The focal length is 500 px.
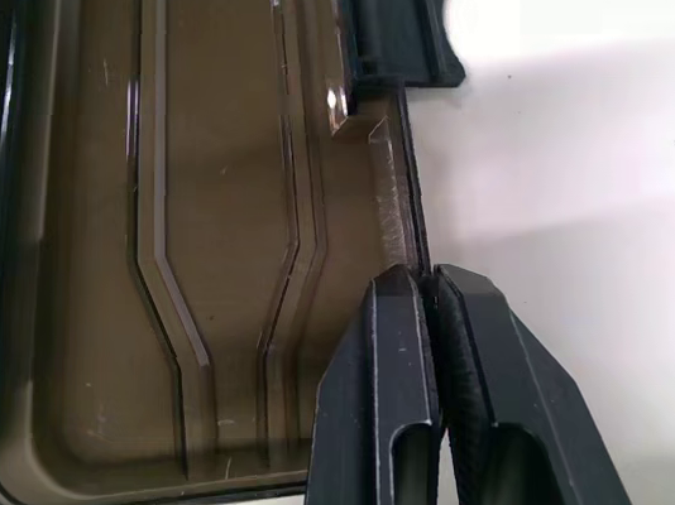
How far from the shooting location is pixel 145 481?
87 mm

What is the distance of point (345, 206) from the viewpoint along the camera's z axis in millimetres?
109

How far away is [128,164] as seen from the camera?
0.106 m

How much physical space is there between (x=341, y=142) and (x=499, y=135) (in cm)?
4.1

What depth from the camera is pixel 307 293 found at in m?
0.102

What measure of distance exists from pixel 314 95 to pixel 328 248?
0.122 ft

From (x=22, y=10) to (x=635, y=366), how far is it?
0.154 metres

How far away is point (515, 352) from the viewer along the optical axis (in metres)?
0.066

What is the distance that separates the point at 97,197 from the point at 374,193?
5.8 cm

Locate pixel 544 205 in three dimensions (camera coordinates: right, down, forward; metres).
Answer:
(0.050, -0.012, 0.119)

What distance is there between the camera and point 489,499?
62 mm

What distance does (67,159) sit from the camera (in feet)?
0.340

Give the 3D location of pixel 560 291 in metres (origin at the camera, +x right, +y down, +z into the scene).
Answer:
(0.051, 0.009, 0.112)

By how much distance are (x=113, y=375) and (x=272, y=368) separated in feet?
0.097

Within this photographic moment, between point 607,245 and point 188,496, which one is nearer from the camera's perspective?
point 188,496

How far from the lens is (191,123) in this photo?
11.2cm

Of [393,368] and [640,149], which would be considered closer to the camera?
[393,368]

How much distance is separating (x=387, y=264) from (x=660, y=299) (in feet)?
0.214

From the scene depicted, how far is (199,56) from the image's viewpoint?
0.385 feet

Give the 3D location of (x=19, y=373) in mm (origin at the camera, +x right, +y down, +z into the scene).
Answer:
(-57, 22, 90)
